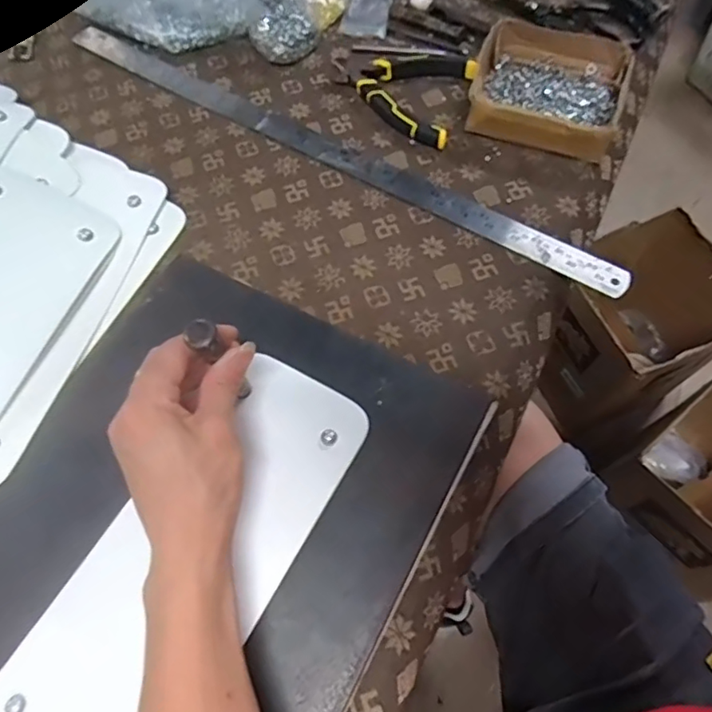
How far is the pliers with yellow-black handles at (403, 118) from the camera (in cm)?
54.9
